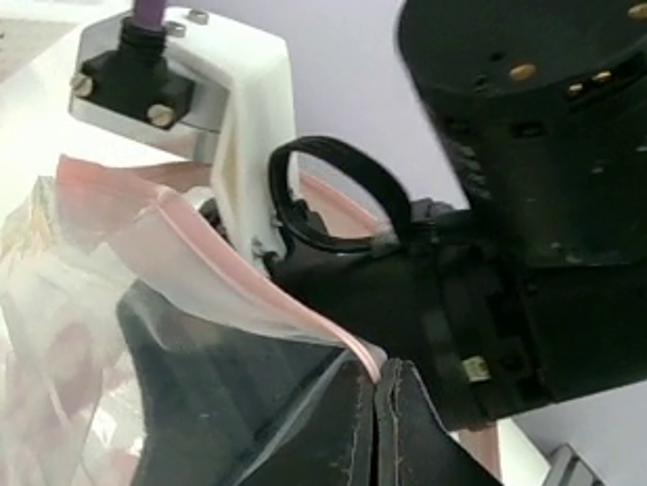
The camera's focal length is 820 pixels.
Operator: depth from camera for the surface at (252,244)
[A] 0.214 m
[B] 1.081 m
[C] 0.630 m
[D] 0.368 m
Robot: [A] 0.214 m
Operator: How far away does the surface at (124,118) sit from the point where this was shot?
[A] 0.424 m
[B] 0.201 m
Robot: [B] 0.201 m
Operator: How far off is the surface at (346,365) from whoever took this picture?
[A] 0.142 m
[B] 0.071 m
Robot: [A] 0.142 m
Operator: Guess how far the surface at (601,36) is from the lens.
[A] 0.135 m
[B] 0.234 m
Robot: [A] 0.135 m
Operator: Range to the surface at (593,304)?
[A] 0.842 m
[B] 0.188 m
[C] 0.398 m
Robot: [B] 0.188 m
